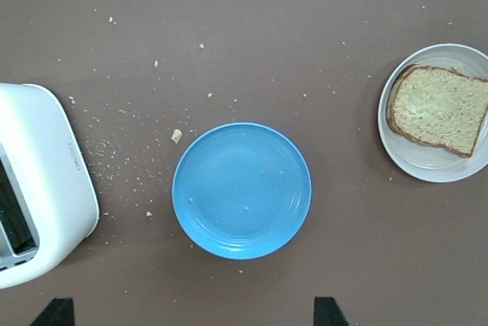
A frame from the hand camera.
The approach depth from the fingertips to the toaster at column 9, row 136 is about 10.2 in.
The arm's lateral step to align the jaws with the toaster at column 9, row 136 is 8.2 in to the left.
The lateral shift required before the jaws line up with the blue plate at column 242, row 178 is 1.6 in to the right.
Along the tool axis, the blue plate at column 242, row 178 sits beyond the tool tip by 16.7 in.
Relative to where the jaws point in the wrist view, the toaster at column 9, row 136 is 2.2 in up.
